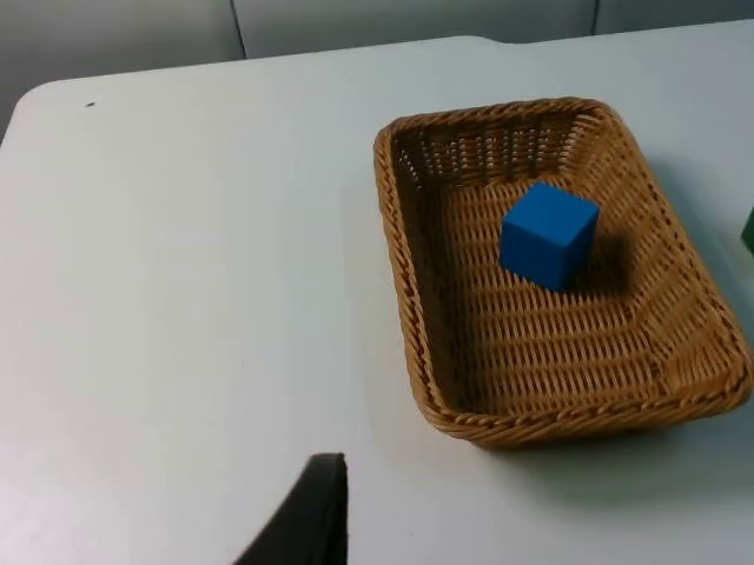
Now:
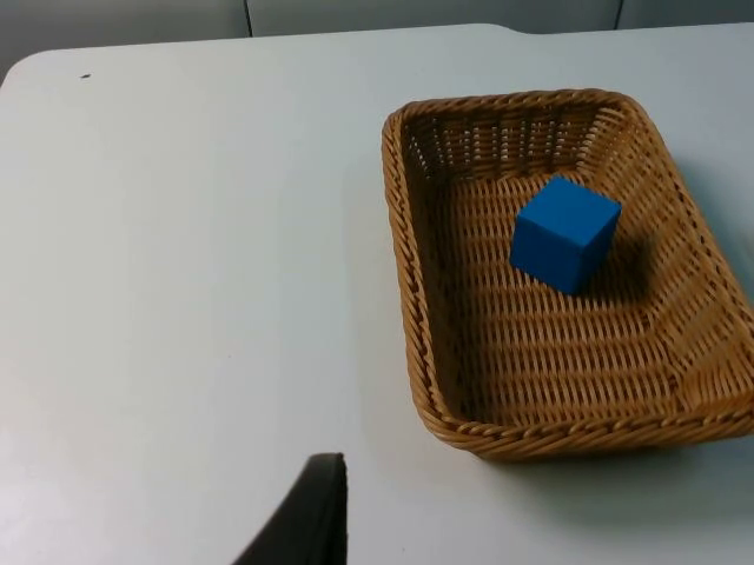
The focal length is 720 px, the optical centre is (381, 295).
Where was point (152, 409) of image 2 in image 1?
[172, 416]
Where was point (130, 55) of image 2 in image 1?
[131, 83]
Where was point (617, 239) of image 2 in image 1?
[599, 237]
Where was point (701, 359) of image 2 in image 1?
[680, 346]
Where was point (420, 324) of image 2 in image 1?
[416, 325]
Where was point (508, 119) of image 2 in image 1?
[491, 129]
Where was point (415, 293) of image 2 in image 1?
[410, 297]
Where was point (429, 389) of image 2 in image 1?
[427, 384]
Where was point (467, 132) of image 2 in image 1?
[453, 143]
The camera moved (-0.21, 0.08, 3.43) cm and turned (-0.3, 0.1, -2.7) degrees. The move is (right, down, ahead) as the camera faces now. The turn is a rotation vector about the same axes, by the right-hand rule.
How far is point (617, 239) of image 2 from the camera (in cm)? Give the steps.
Same point in image 1: (599, 237)
Lens distortion: small
Without the rotation = (599, 237) rotated by (0.3, -0.1, 2.7) degrees = (600, 244)
Shift in x = 600 - 617 = -17 px
Pixels from centre = 600 - 381 = 219 px
Depth = (focal length * move right - pixels from centre * move ahead) / shift = (720 * (-0.21) - 219 * 3.43) / (-17) = (-151.2 - 751.17) / (-17) = -902.37 / (-17) = 53.1 cm
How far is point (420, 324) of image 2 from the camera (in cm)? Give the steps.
Same point in image 1: (416, 325)
Lens distortion: small
Without the rotation = (416, 325) rotated by (0.3, -0.1, 2.7) degrees = (413, 323)
Shift in x = 413 - 420 = -7 px, too small to triangulate
Depth ~ 42.3 cm
